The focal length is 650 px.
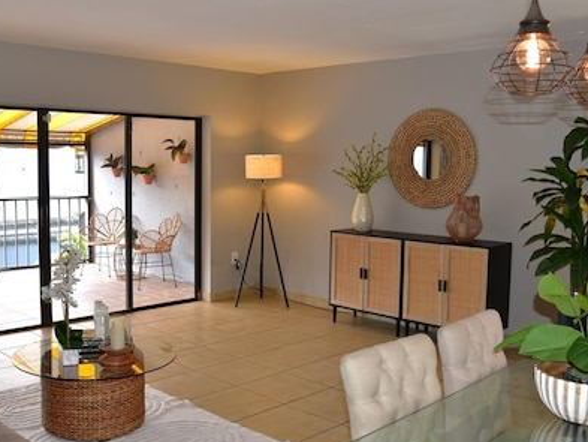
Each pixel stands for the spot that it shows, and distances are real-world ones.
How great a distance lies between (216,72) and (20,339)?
138 inches

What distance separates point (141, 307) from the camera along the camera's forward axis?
7004 mm

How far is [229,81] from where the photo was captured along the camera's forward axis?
24.4ft

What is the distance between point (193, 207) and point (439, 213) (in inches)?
110

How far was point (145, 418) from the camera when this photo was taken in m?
4.09

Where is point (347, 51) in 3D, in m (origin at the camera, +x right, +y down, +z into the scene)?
(0.50, -1.57, 6.10)

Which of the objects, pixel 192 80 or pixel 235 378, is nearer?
pixel 235 378

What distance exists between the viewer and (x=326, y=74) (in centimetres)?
709

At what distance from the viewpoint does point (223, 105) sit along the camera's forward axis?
7.40 metres

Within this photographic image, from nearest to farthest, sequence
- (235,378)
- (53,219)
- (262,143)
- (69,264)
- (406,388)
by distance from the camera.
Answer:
(406,388) < (69,264) < (235,378) < (53,219) < (262,143)

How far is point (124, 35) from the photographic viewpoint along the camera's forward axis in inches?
205

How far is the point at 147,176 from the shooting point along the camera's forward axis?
7197mm

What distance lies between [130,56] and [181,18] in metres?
2.01

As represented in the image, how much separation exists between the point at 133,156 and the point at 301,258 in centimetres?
221

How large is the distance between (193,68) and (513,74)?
3392mm

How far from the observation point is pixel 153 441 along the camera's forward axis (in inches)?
149

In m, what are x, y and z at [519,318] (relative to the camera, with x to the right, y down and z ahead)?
(1.96, 0.85, 5.83)

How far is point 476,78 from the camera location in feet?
19.6

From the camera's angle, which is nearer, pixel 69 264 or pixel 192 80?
pixel 69 264

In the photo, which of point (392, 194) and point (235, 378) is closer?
point (235, 378)

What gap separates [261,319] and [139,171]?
2.09 m

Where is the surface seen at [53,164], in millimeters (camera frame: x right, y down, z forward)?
(-2389, -564, 6349)

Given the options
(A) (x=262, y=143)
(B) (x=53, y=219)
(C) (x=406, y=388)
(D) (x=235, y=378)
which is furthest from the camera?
(A) (x=262, y=143)
